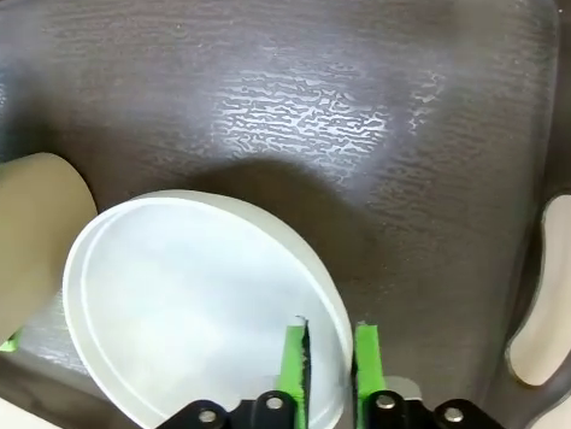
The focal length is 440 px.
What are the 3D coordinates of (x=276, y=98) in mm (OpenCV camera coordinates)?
(-4, -44, 164)

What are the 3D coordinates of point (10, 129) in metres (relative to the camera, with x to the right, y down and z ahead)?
(-0.151, -0.047, 0.204)

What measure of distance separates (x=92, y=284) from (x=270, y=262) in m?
0.075

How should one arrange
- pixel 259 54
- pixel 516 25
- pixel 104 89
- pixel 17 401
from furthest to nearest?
pixel 17 401
pixel 104 89
pixel 259 54
pixel 516 25

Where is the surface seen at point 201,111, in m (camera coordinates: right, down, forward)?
(-0.034, -0.042, 0.173)

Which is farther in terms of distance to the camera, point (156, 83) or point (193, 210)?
point (156, 83)

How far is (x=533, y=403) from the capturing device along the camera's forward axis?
0.510 feet

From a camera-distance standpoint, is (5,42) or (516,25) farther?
(5,42)

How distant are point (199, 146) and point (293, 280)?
0.069 metres

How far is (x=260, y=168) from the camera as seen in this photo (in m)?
0.175

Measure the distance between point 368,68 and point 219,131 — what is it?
6.4 centimetres

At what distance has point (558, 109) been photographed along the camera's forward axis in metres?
0.135

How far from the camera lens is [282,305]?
0.532 ft

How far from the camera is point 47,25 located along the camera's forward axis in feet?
0.589

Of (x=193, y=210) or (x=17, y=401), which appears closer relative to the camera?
(x=193, y=210)

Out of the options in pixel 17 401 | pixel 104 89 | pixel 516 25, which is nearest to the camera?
pixel 516 25

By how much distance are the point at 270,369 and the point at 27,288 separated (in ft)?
0.352

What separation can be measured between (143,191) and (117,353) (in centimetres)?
7.4

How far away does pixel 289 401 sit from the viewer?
0.099m

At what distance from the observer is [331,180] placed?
0.168 meters

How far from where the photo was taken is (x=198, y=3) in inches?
6.26

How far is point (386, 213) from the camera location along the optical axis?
16.7cm

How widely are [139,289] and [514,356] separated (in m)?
0.164
